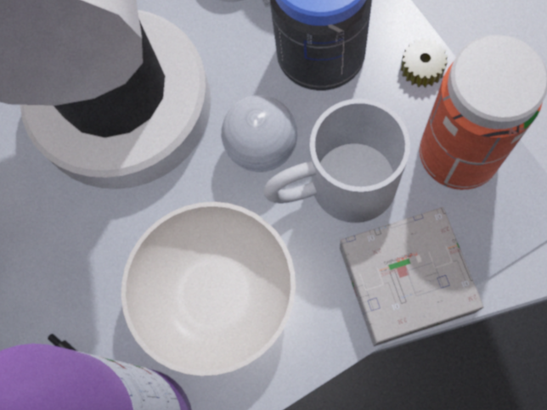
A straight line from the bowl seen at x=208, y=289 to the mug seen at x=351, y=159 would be 145 millimeters long.
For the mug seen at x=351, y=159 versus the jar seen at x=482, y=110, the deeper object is the mug.
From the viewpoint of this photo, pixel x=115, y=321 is 488 millimeters away.
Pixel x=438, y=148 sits 451 millimeters from the camera.
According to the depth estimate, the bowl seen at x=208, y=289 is 486 millimeters from the camera.
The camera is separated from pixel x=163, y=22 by 519 millimeters.
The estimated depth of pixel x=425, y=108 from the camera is 520 millimeters.
